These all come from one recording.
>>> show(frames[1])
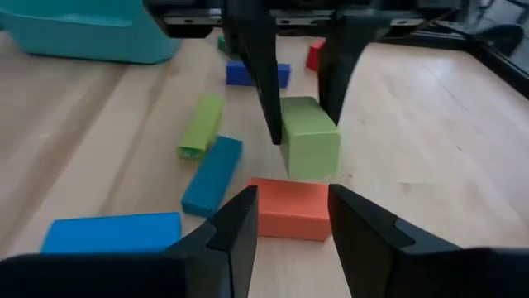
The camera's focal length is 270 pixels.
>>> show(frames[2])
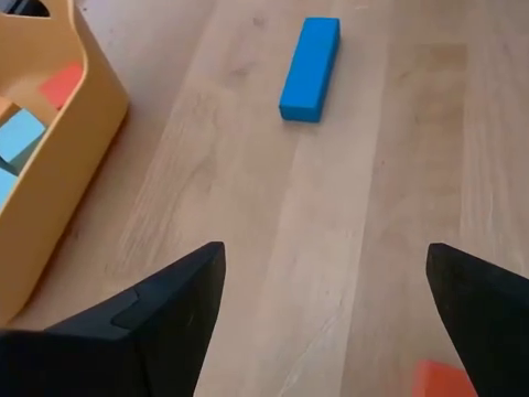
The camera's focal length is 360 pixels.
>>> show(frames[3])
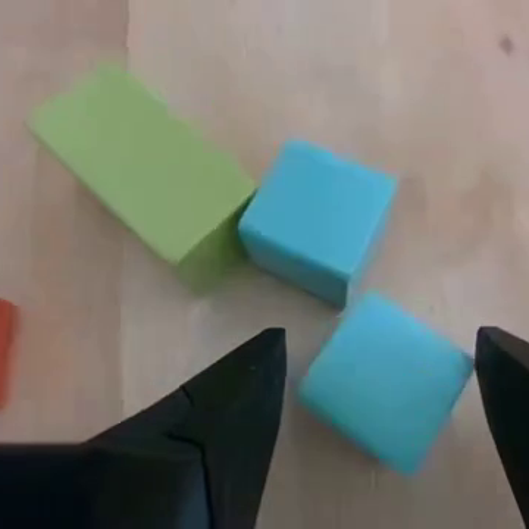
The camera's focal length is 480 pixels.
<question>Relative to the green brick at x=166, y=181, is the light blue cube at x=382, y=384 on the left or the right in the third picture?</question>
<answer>Right.</answer>
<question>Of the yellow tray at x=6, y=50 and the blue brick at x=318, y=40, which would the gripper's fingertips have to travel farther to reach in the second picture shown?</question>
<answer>The yellow tray.</answer>
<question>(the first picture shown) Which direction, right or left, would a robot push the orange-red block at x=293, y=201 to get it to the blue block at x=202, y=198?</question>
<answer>Left.</answer>
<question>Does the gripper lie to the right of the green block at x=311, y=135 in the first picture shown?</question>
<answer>No.</answer>
